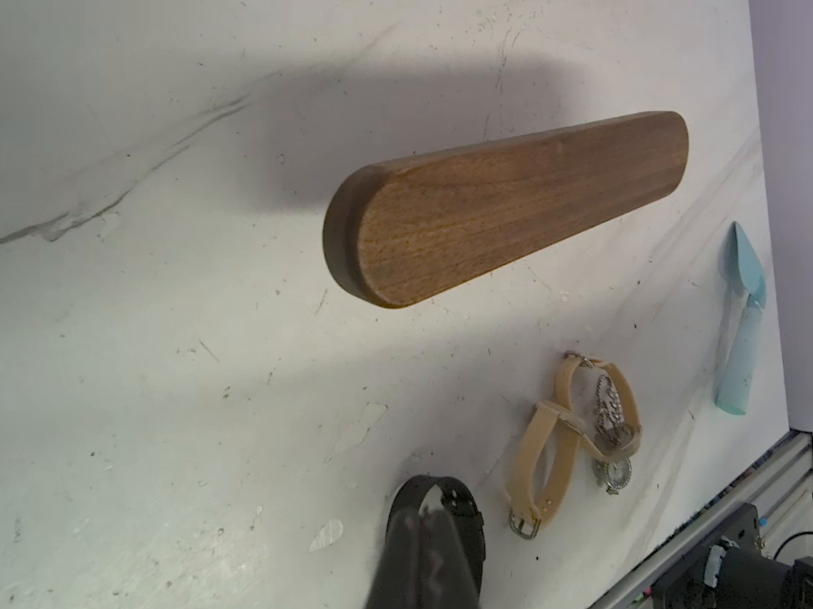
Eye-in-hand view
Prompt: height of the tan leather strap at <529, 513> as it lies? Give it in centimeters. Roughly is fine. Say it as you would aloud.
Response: three centimetres

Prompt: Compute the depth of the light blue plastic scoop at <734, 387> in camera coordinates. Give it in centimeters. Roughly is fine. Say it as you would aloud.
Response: fifty centimetres

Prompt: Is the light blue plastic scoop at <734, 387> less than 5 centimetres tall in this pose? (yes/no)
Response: yes

